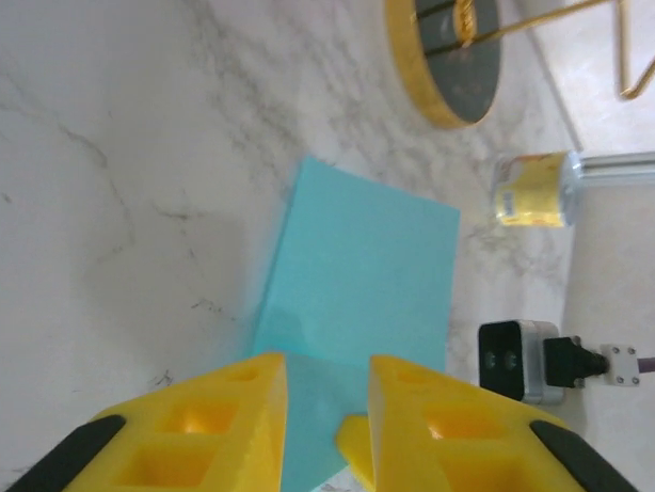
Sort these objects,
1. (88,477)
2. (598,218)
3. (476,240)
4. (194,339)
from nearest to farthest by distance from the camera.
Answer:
1. (88,477)
2. (194,339)
3. (476,240)
4. (598,218)

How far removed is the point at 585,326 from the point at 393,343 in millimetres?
606

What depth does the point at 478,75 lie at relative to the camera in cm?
33.7

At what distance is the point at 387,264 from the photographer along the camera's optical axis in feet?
0.729

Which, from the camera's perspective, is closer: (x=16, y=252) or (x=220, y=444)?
(x=220, y=444)

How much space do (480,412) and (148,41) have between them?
17.2 cm

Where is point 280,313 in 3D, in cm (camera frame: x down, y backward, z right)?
(3.2, -20.0, -2.3)

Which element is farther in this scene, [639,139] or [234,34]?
[639,139]

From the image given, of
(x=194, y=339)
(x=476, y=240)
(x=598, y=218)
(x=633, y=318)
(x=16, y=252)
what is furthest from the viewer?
(x=598, y=218)

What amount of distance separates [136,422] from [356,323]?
15.3cm

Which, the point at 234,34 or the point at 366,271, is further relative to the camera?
the point at 366,271

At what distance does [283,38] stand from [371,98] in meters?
0.077

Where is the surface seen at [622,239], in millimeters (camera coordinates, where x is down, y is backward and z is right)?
(-11, -685, 486)

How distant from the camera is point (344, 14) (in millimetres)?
245

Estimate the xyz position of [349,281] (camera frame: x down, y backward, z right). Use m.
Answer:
(0.018, -0.214, 0.011)

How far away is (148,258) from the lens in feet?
0.545

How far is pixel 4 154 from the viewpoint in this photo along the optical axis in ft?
0.427

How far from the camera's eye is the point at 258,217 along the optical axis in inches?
8.12

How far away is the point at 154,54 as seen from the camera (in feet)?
0.537

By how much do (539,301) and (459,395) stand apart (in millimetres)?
558

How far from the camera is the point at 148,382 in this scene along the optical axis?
0.169 meters

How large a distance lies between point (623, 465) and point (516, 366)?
0.556 m

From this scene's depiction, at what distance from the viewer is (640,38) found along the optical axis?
0.466 metres
